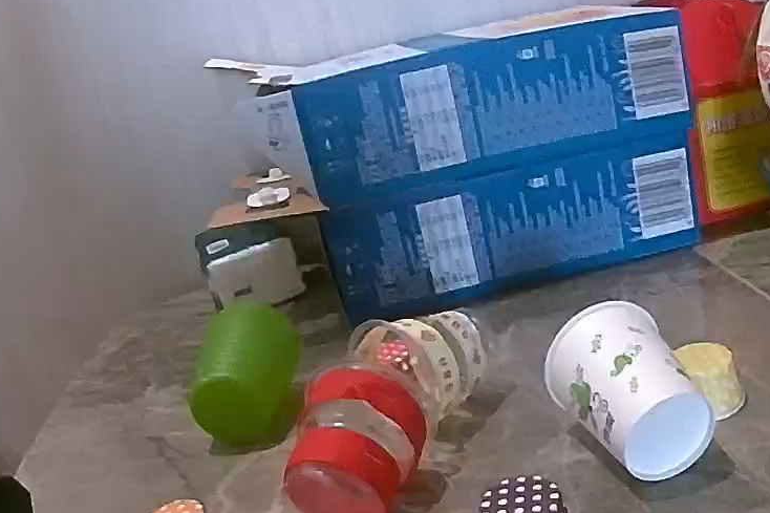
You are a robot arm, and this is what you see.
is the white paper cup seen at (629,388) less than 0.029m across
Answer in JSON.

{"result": false}

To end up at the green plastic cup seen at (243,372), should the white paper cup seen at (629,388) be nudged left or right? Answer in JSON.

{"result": "left"}

